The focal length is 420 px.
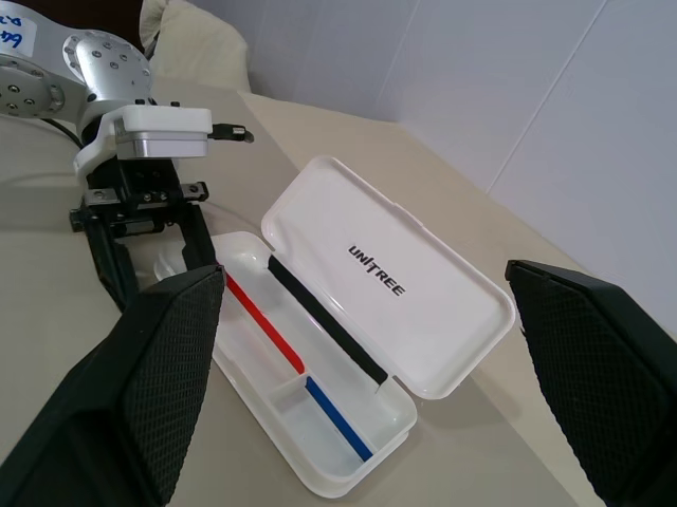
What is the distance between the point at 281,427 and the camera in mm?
225

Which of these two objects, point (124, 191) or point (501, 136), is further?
point (501, 136)

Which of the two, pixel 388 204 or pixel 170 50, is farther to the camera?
pixel 170 50

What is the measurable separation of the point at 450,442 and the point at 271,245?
0.198 metres

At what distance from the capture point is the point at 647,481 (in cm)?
6.0

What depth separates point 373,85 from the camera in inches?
34.89

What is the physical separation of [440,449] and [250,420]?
0.123 metres

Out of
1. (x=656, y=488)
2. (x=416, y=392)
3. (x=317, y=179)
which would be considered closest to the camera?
(x=656, y=488)

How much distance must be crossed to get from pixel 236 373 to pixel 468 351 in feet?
0.479

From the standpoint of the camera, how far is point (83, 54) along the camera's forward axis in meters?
0.264

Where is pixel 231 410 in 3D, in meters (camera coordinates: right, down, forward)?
(-0.058, 0.090, 0.236)

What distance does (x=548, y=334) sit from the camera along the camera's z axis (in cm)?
8.4

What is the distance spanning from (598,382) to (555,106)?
0.725m

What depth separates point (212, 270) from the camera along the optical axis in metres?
0.097

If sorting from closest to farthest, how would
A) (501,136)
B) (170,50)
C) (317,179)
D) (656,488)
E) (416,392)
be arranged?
(656,488) < (416,392) < (317,179) < (501,136) < (170,50)

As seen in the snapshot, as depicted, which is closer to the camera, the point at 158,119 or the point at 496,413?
the point at 158,119

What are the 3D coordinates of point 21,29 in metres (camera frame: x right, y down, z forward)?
(-0.187, -0.134, 0.247)

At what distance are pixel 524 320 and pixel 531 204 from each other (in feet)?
2.279

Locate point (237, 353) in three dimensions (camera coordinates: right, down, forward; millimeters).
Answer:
(-61, 64, 264)

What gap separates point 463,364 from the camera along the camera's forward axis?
26.5cm

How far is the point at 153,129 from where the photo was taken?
0.215m

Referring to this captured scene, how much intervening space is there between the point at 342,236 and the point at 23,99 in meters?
0.226

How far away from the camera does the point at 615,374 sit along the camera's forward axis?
0.214ft
